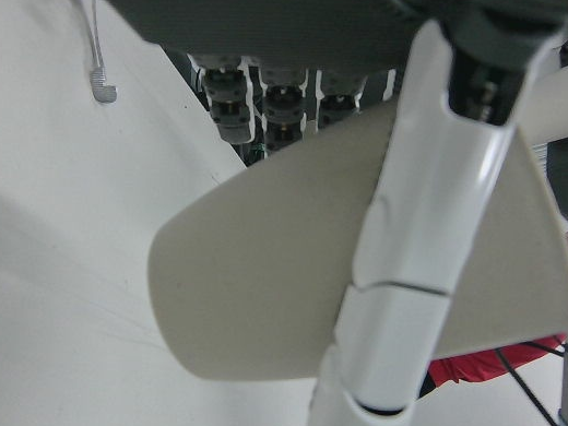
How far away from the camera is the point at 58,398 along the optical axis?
1.115 feet

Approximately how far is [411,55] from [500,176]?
35 millimetres

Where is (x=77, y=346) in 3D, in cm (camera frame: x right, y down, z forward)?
(-15.0, 9.7, 37.0)

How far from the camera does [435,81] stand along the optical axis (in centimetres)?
7.3

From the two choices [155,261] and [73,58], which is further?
[73,58]

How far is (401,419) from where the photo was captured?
0.091 m

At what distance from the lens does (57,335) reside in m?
0.352

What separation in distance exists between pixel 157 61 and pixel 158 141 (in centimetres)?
12.7

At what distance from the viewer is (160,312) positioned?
0.131m

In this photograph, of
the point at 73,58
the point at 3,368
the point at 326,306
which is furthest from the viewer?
the point at 73,58

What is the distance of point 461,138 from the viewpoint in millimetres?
74

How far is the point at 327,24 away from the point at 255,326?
0.072 m

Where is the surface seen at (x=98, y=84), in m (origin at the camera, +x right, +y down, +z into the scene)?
(-0.176, -0.122, 0.474)

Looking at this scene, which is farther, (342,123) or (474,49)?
(342,123)

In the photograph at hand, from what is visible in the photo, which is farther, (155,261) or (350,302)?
(155,261)

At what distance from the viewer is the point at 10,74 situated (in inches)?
14.50

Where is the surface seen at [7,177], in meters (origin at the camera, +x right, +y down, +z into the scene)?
(-0.187, -0.024, 0.341)

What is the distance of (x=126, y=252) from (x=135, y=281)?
0.028 metres

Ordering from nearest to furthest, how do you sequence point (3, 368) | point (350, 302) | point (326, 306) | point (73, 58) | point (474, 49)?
point (474, 49) → point (350, 302) → point (326, 306) → point (3, 368) → point (73, 58)

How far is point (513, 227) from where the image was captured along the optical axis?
101mm

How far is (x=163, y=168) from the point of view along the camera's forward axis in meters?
0.592

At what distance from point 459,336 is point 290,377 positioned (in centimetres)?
4.3
